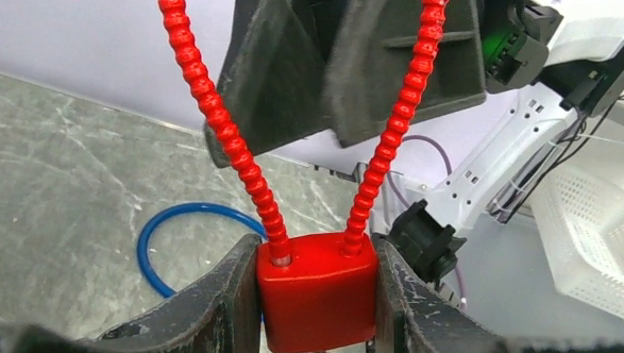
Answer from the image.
| camera depth of the point at <58, 273> | 512 millimetres |
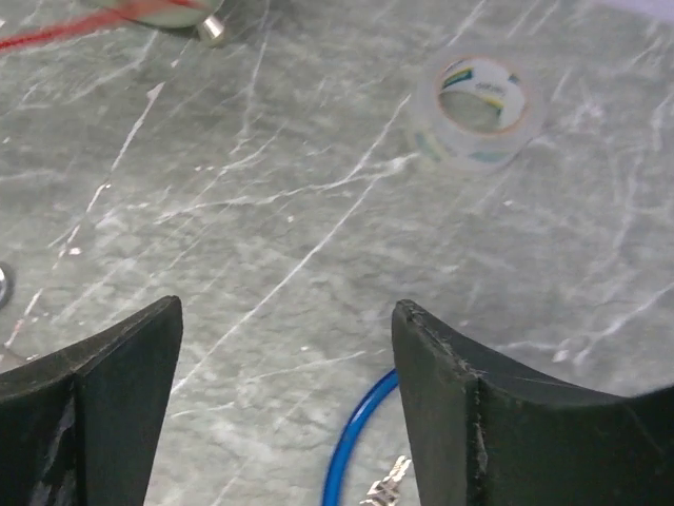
| camera depth of the point at <360, 382> | 350 millimetres |
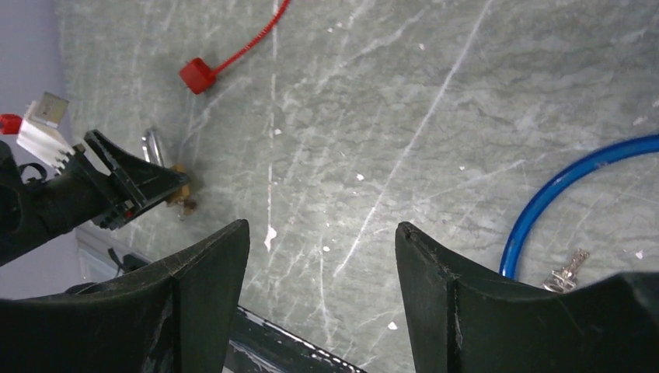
| camera depth of the point at <287, 331> | 440 millimetres |
